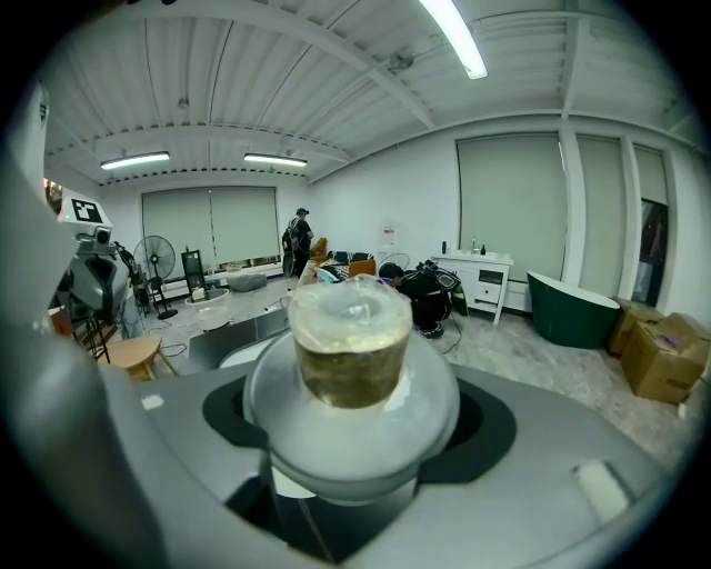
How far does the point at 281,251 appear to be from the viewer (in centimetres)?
480.4

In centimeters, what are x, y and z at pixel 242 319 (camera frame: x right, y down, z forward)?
(-167.1, 57.5, 215.8)

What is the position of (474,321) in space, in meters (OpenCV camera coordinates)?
(1.503, 0.525, 1.841)

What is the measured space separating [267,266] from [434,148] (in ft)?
15.930

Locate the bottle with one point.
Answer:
[350, 345]

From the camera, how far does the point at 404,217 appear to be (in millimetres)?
2893

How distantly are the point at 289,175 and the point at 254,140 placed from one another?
2487 mm

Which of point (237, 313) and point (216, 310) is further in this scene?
point (237, 313)

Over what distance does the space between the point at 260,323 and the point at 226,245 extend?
4590 millimetres

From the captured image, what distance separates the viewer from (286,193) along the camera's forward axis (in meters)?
4.401

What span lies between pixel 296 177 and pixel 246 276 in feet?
10.691

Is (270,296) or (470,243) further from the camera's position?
(270,296)

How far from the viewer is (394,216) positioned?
302.8cm

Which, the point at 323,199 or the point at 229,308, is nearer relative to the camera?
the point at 229,308

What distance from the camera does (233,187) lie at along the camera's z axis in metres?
3.525

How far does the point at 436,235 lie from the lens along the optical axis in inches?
101.04

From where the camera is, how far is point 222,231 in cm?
363.5

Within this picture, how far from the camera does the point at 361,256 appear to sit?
3779 millimetres
